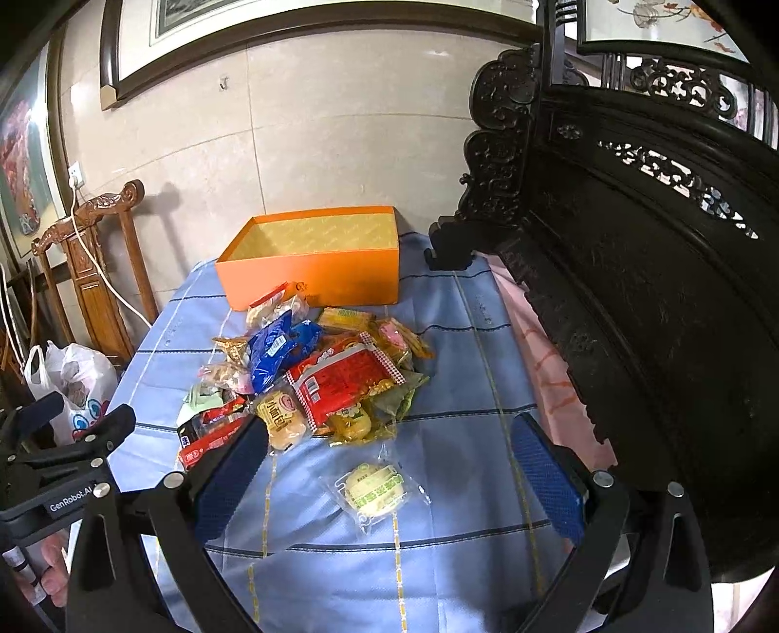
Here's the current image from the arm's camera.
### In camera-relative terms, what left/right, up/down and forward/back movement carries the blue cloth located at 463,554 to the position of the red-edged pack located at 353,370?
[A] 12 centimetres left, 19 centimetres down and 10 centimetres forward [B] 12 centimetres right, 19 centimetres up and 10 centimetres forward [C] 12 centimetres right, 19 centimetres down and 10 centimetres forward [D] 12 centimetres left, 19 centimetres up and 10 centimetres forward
[D] 12 centimetres left, 19 centimetres up and 10 centimetres forward

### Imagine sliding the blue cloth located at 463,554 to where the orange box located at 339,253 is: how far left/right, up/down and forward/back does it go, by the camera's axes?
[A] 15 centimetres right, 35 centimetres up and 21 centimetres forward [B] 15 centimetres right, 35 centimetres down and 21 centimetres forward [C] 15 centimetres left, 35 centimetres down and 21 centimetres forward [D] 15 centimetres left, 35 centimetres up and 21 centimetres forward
[D] 15 centimetres left, 35 centimetres up and 21 centimetres forward

